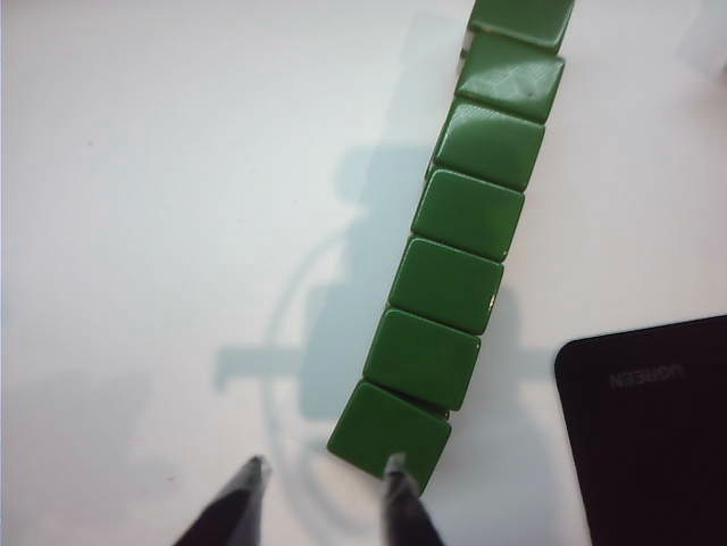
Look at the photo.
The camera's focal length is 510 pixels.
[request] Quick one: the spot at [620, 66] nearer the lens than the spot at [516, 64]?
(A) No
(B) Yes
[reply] (A)
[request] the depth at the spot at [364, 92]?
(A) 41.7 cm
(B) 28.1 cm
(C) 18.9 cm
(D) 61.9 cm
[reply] (B)
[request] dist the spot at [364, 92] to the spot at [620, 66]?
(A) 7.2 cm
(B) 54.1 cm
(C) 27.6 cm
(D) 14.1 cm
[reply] (D)
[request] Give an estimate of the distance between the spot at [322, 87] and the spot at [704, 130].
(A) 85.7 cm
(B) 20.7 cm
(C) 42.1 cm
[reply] (B)
